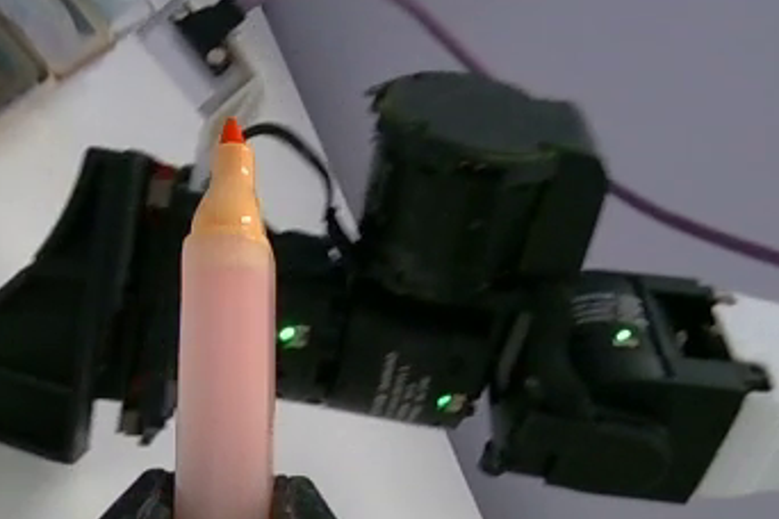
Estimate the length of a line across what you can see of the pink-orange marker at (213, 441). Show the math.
Actual span ≈ 1.4 cm
Endpoints: (175, 440), (271, 443)
Span in the image = √((271 - 175)² + (443 - 440)²) = 96 px
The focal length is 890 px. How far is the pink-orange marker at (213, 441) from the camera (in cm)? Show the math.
Distance from the camera = focal length · actual span / span in the image = 890 · 1.4 / 96 = 13.0 cm
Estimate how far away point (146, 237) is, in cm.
29.0
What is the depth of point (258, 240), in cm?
13.9
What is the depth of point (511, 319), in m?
0.290
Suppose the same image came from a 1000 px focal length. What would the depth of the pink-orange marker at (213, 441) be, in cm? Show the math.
Distance from the camera = focal length · actual span / span in the image = 1000 · 1.4 / 96 = 14.6 cm
